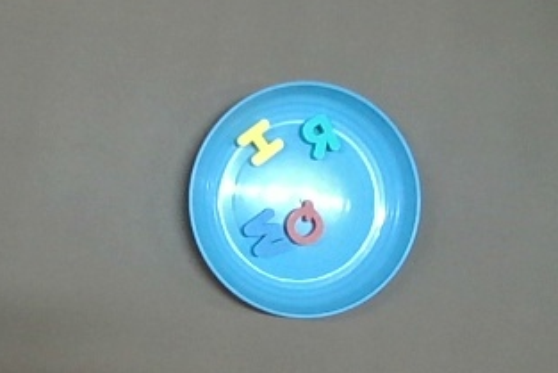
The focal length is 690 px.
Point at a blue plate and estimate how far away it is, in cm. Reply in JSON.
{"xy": [305, 193], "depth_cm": 59.3}
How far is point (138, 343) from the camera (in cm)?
58.6
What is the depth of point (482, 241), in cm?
61.3
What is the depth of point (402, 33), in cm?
60.5
